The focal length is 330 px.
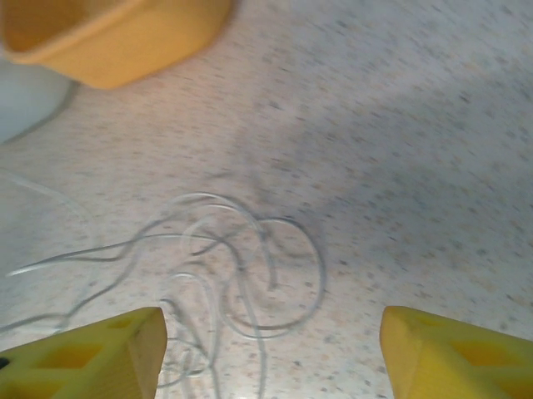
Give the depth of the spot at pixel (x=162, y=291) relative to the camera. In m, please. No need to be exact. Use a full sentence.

In camera coordinates, the spot at pixel (x=162, y=291) has a depth of 0.21 m.

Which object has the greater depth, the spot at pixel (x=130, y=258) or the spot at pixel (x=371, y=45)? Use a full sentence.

When the spot at pixel (x=130, y=258) and the spot at pixel (x=371, y=45) are compared by camera distance, the farther is the spot at pixel (x=130, y=258).

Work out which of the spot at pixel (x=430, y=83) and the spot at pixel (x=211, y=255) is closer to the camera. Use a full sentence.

Looking at the spot at pixel (x=430, y=83) and the spot at pixel (x=211, y=255), the camera sits closer to the spot at pixel (x=430, y=83).

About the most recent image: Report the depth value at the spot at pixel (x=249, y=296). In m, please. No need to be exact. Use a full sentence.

The image puts the spot at pixel (x=249, y=296) at a depth of 0.18 m.

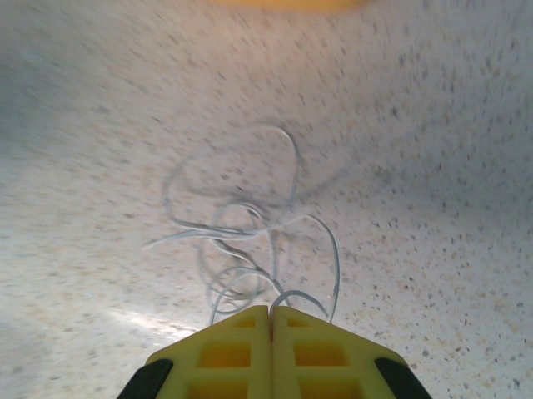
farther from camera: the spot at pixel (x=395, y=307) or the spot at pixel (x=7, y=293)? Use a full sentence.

Of the spot at pixel (x=395, y=307) and the spot at pixel (x=7, y=293), the more distant from the viewpoint is the spot at pixel (x=7, y=293).

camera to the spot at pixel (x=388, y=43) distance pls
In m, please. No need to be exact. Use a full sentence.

Seen from the camera, the spot at pixel (x=388, y=43) lies at a depth of 0.19 m.

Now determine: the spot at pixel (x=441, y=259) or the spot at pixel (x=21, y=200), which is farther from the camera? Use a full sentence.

Of the spot at pixel (x=441, y=259) and the spot at pixel (x=21, y=200), the camera is farther from the spot at pixel (x=21, y=200).

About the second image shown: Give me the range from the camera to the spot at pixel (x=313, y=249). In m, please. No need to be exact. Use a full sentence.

The spot at pixel (x=313, y=249) has a depth from the camera of 0.20 m.

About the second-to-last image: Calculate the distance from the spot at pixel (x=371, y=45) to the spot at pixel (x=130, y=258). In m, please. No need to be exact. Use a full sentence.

Measured point to point, the spot at pixel (x=371, y=45) and the spot at pixel (x=130, y=258) are 0.20 m apart.

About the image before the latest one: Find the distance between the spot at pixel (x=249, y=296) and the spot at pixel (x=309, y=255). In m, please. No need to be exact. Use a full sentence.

In the real scene, the spot at pixel (x=249, y=296) and the spot at pixel (x=309, y=255) are separated by 0.04 m, point to point.

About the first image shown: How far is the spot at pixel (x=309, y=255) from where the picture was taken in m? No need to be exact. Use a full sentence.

The scene depth at the spot at pixel (x=309, y=255) is 0.17 m.

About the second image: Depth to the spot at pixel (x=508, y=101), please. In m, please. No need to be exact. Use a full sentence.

Relative to the camera, the spot at pixel (x=508, y=101) sits at a depth of 0.19 m.

